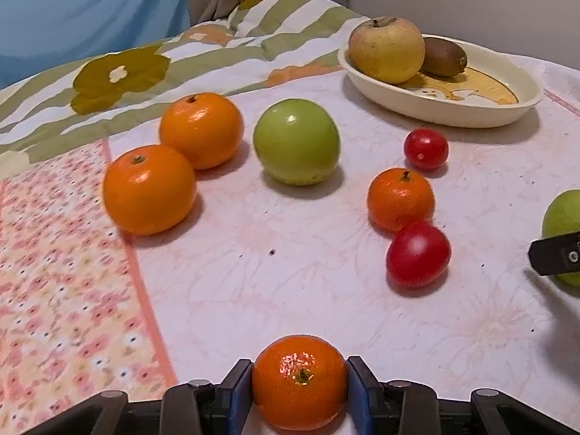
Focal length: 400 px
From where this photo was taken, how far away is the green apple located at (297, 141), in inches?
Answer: approximately 8.7 inches
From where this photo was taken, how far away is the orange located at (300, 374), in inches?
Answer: approximately 5.3 inches
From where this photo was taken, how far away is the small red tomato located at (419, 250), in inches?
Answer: approximately 7.2 inches
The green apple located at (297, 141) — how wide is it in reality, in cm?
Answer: approximately 5.2 centimetres
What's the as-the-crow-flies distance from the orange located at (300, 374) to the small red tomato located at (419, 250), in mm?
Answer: approximately 88 millimetres
